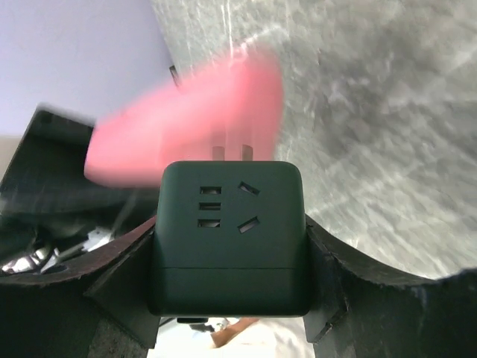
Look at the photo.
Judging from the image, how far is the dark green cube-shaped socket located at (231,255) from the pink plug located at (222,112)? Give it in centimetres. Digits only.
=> 8.1
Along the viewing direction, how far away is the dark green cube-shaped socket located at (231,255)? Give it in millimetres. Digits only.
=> 100
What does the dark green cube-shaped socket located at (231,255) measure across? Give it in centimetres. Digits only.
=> 5.4
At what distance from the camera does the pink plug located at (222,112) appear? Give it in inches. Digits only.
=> 6.1
